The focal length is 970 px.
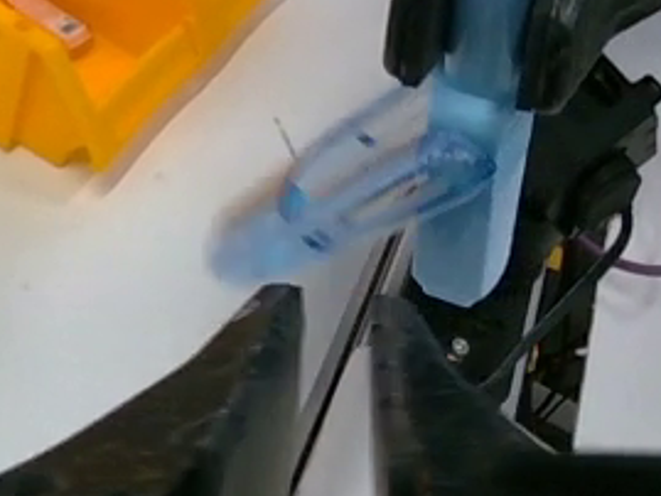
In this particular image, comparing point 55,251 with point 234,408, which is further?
point 55,251

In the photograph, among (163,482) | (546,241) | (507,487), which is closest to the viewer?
(507,487)

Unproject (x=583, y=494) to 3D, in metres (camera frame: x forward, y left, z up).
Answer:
(0.033, -0.009, -0.008)

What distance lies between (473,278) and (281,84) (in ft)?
1.513

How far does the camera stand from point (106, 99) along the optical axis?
0.463 meters

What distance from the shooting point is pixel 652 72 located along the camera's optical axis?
43.6 cm

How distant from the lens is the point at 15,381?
407mm

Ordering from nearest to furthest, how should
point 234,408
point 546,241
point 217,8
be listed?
1. point 234,408
2. point 546,241
3. point 217,8

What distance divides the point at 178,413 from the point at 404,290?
426 mm

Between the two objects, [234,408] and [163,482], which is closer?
[163,482]

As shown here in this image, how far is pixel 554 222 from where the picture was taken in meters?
0.472

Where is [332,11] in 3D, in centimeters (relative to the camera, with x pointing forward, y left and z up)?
(66.7, -0.2, 16.5)

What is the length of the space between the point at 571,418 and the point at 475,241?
40.8cm

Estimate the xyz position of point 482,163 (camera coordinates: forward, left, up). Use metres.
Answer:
(0.122, -0.019, 0.011)

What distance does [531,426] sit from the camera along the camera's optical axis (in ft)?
1.666

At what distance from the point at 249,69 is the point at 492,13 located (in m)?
0.496

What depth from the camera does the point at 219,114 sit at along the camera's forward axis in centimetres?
55.5

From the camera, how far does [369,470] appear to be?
44.5 cm

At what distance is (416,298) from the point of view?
512 millimetres

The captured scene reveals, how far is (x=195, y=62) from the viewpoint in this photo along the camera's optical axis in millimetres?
534

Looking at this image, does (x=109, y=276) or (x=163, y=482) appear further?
(x=109, y=276)

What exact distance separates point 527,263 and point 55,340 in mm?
243

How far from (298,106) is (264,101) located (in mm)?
22
